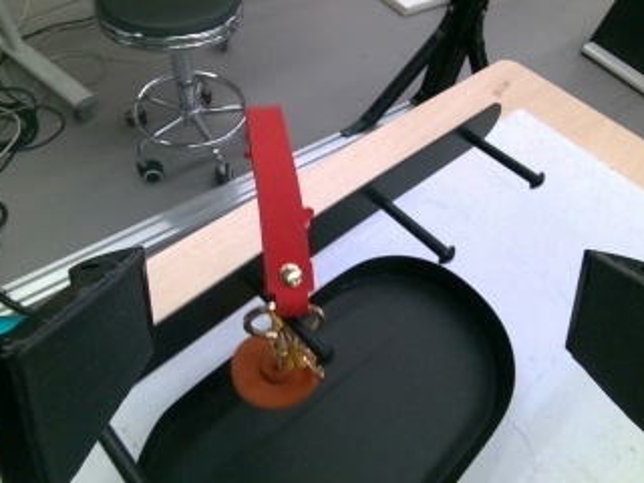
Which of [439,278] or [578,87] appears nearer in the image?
[439,278]

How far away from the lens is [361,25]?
6.058ft

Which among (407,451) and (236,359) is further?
(407,451)

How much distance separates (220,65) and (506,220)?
141.9cm

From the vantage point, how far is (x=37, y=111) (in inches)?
52.17

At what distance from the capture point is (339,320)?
1.141 feet

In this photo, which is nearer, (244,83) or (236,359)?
(236,359)

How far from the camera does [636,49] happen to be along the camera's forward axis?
69.42 inches

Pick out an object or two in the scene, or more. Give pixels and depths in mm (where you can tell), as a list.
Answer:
- black oval tray (413, 401): 320 mm
- orange disc (268, 379): 196 mm
- black rack (401, 178)
- red strap keychain (280, 216): 159 mm

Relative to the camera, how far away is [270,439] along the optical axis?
0.965ft

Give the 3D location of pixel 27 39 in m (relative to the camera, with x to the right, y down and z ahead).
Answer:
(-1.045, -0.717, 1.522)

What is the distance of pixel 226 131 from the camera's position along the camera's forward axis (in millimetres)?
1315

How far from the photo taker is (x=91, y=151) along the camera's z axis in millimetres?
1258

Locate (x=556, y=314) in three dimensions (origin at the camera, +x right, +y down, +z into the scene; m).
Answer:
(0.202, 0.063, 0.378)

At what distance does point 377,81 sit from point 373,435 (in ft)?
5.014

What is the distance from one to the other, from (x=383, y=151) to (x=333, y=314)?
8.63 inches

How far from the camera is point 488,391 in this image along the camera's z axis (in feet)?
1.088

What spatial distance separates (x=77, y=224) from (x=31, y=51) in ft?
2.263
